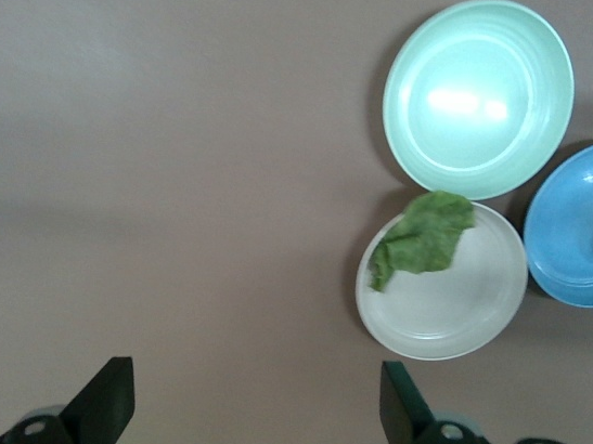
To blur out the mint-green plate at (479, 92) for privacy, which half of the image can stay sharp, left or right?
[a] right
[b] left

b

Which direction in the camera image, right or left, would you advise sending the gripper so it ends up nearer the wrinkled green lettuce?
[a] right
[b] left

a

